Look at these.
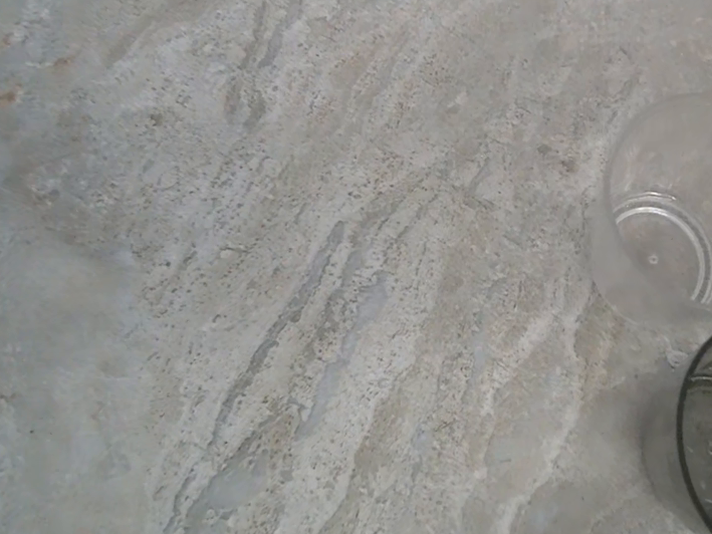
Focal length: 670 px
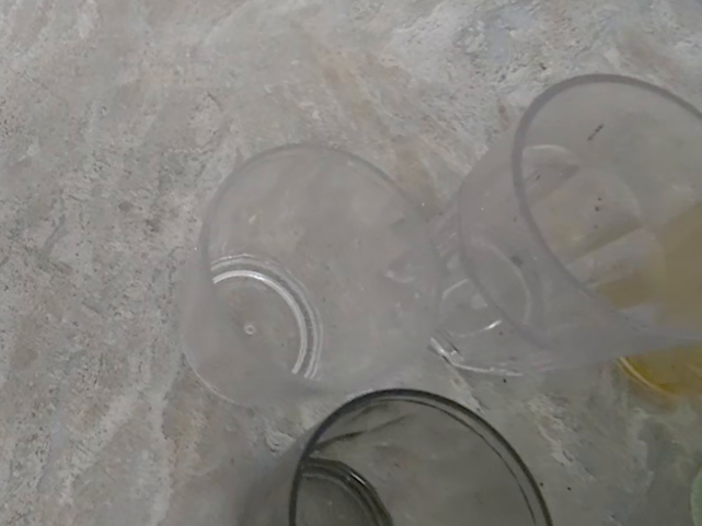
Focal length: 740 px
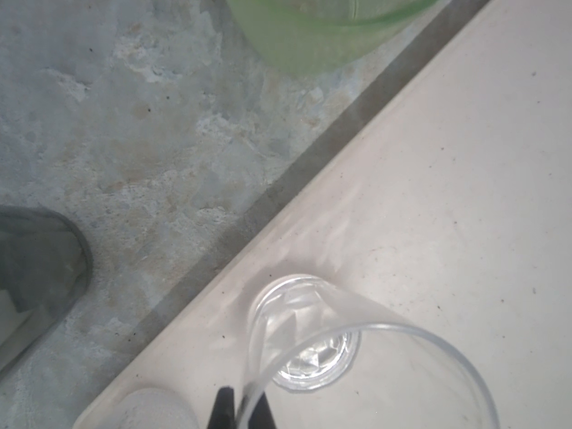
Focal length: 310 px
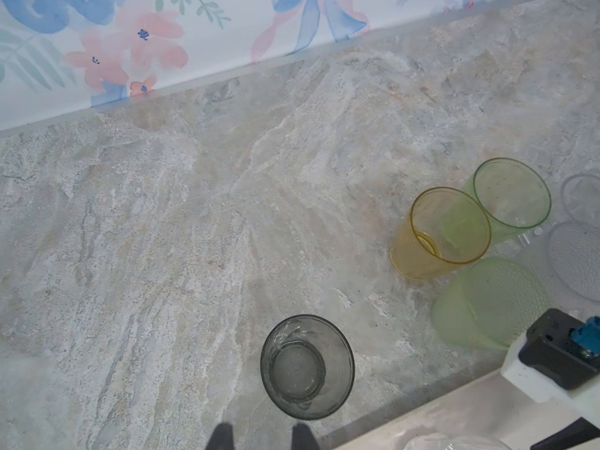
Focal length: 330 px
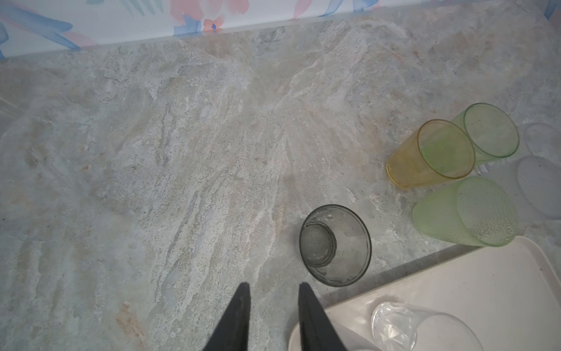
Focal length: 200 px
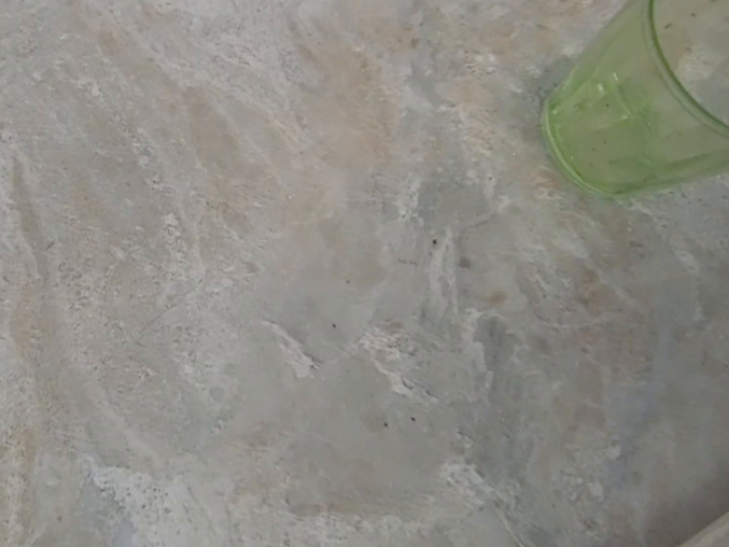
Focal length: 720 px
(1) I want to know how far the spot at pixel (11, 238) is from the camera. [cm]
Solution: 25.3 centimeters
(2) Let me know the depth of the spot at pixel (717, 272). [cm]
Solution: 35.6 centimeters
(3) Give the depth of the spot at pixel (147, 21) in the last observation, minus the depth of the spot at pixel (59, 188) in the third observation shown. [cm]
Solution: 14.3 centimeters
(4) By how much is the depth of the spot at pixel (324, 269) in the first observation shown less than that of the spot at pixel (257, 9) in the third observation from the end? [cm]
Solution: 15.3 centimeters
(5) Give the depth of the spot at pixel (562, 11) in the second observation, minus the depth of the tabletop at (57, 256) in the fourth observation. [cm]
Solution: 9.2 centimeters
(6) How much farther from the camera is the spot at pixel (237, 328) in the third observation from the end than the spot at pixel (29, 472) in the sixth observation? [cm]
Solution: 9.2 centimeters
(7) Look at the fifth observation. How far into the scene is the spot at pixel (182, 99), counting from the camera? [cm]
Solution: 31.9 centimeters
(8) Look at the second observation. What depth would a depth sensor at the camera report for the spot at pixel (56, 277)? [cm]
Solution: 27.5 centimeters
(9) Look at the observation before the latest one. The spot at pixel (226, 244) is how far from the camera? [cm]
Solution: 26.4 centimeters
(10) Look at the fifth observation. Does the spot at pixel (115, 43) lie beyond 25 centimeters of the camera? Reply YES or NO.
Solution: YES
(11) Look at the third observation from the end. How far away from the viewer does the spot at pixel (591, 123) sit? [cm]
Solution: 50.9 centimeters
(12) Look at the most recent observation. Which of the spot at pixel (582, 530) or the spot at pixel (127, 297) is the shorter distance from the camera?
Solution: the spot at pixel (127, 297)
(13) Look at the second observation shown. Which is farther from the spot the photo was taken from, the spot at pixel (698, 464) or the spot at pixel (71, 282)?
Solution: the spot at pixel (698, 464)
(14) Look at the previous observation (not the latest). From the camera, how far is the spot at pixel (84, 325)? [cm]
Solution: 22.7 centimeters
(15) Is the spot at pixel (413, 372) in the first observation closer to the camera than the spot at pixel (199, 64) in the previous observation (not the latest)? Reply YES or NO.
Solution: YES
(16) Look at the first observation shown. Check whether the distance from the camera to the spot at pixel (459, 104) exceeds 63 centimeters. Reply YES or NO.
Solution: NO
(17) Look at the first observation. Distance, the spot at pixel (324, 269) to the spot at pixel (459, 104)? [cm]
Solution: 9.4 centimeters
